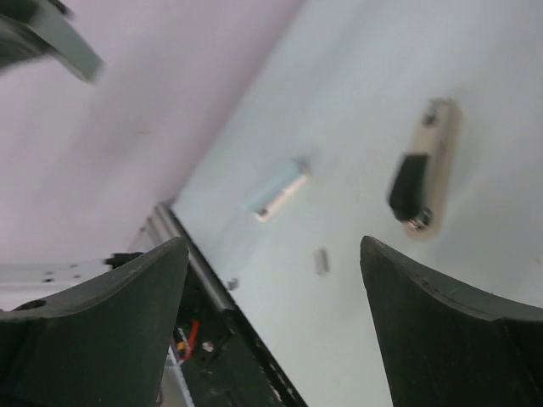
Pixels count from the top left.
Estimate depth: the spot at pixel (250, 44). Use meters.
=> 0.689 m
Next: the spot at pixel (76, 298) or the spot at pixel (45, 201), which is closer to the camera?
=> the spot at pixel (76, 298)
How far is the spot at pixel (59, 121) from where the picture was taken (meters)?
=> 0.577 m
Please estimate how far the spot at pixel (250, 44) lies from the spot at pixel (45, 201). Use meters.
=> 0.510 m
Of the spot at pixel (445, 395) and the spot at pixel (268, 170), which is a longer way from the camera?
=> the spot at pixel (268, 170)
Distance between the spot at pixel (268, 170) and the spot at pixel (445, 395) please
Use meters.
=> 0.490 m
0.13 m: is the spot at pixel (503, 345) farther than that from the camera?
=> no
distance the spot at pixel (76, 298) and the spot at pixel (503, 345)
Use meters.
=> 0.089 m
